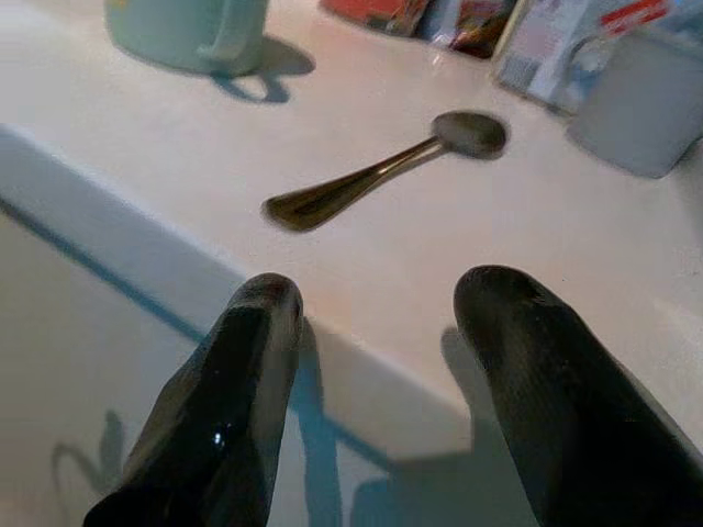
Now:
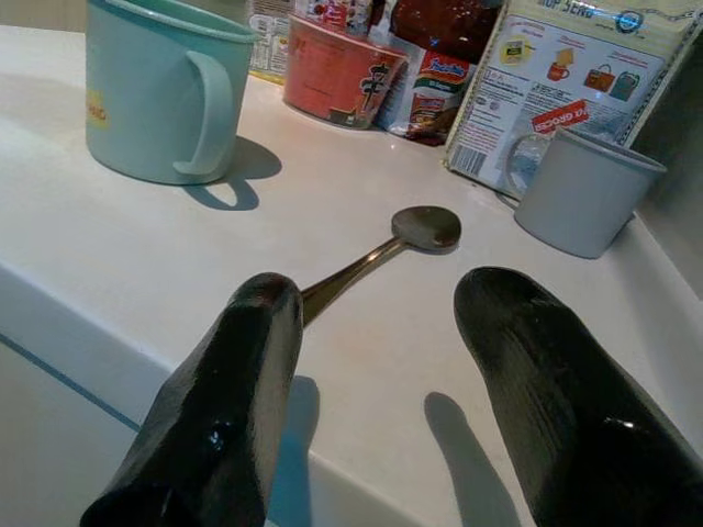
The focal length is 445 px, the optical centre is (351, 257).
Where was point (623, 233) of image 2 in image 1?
[692, 150]
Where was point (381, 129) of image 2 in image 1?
[425, 37]
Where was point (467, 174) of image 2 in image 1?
[517, 85]
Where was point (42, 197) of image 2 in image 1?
[61, 76]
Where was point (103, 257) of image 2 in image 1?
[124, 136]
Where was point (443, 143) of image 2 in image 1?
[491, 54]
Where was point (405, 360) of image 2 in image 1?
[441, 256]
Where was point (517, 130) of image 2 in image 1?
[581, 31]
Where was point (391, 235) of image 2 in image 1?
[431, 135]
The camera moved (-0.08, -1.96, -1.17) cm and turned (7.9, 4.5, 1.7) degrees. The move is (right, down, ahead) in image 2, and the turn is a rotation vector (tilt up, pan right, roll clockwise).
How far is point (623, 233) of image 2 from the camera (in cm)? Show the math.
Match in image 1: (692, 150)
Lens distortion: small
Corrected for the turn = (692, 150) rotated by (-7.9, -4.5, -1.7) degrees = (630, 208)
Shift in y = 208 - 233 = -25 px
Pixels from centre = 208 - 257 = -49 px
Depth = (focal length * move down - pixels from centre * move ahead) / shift = (445 * (-1.96) - (-49) * (-1.17)) / (-25) = (-872.2 - 57.33) / (-25) = -929.53 / (-25) = 37.2 cm
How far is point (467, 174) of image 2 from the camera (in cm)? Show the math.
Match in image 1: (517, 85)
Lens distortion: small
Corrected for the turn = (517, 85) rotated by (-7.9, -4.5, -1.7) degrees = (468, 152)
Shift in y = 152 - 174 = -22 px
Pixels from centre = 152 - 257 = -105 px
Depth = (focal length * move down - pixels from centre * move ahead) / shift = (445 * (-1.96) - (-105) * (-1.17)) / (-22) = (-872.2 - 122.85) / (-22) = -995.05 / (-22) = 45.2 cm
